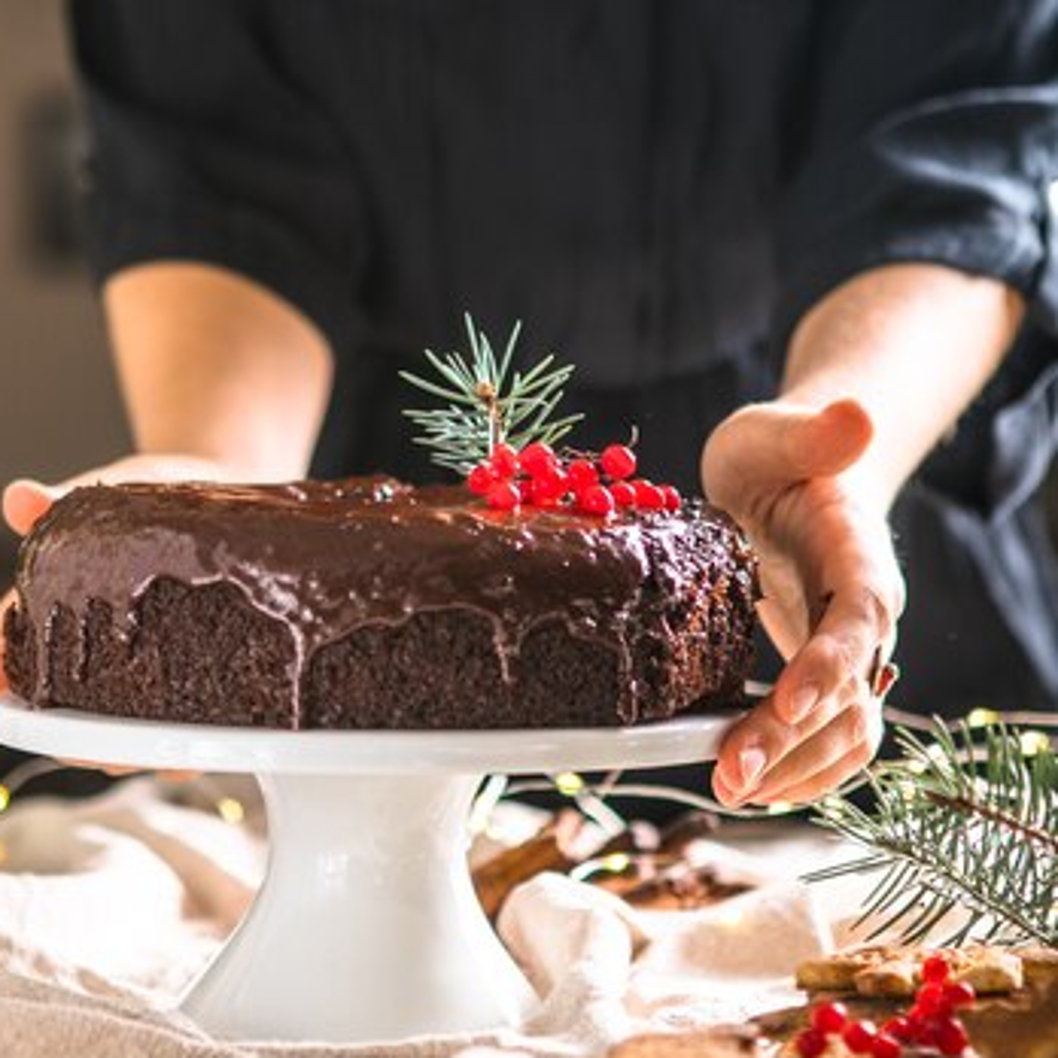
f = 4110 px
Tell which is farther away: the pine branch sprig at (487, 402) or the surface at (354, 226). The surface at (354, 226).
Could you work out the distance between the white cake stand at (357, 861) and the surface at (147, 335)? 0.50 m.
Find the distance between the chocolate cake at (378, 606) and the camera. 1.27 m.
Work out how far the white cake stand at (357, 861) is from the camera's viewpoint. 1.32 m.
